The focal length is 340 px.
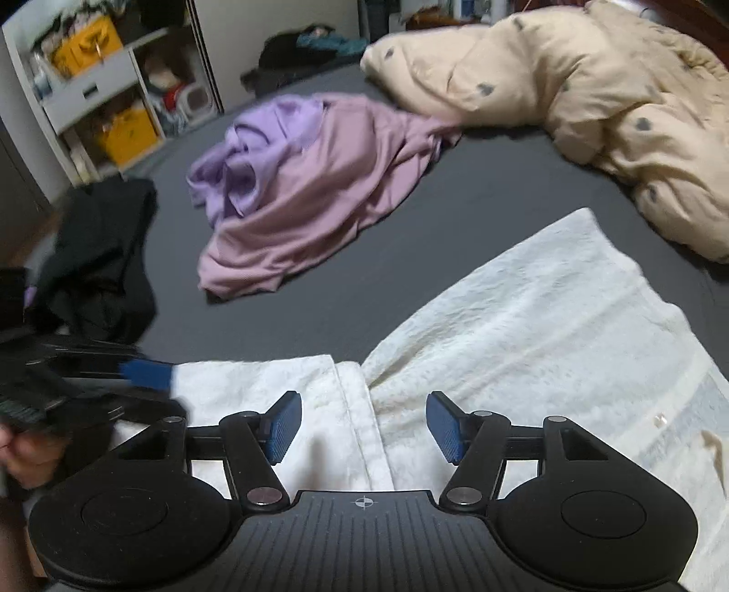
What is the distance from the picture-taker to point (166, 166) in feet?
1.509

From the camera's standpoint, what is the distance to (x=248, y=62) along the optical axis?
135.0cm

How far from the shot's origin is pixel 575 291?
26.8 centimetres

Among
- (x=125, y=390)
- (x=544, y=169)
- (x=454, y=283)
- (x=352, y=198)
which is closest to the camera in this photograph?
(x=125, y=390)

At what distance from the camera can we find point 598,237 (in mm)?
302

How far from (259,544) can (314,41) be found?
71.15 inches

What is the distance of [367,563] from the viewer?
0.127 ft

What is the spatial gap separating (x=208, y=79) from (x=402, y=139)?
1.611 m

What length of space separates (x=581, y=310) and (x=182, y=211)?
46.3 cm

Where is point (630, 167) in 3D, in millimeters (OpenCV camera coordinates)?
(365, -199, 326)

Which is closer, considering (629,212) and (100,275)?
(100,275)

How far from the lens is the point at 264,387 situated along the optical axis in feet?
0.715

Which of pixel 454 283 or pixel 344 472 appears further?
pixel 454 283

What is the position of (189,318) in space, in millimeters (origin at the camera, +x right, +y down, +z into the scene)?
(-163, 4, 289)

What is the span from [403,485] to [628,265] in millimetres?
315

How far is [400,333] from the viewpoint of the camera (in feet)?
0.799

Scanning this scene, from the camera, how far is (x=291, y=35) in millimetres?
1239

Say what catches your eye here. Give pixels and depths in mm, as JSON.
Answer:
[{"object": "dark grey bed sheet", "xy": [479, 205], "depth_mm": 345}]
